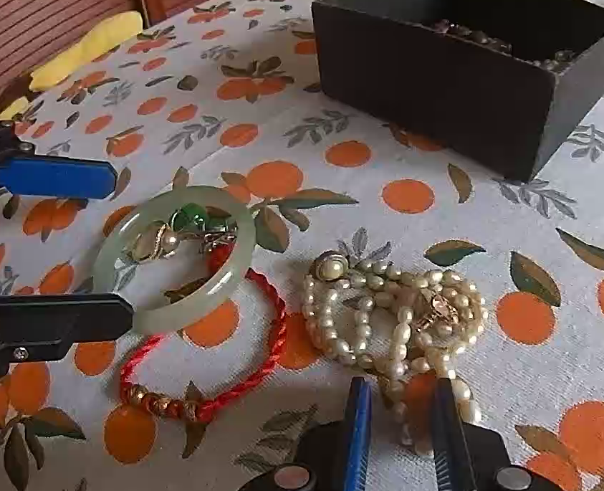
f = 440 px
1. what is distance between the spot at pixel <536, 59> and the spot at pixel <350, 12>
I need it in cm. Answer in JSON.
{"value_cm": 13.5}
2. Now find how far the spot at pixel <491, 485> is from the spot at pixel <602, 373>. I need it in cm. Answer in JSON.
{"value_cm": 7.9}
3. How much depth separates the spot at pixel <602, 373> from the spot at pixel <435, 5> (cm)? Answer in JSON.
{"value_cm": 14.4}
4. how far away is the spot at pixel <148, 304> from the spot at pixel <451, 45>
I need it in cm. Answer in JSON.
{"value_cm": 15.6}
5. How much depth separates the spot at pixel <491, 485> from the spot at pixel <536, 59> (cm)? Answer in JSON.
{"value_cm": 16.8}
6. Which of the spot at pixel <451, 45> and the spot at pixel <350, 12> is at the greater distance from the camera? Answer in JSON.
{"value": "spot at pixel <350, 12>"}
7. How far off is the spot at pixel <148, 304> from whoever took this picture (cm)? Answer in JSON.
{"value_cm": 16.5}
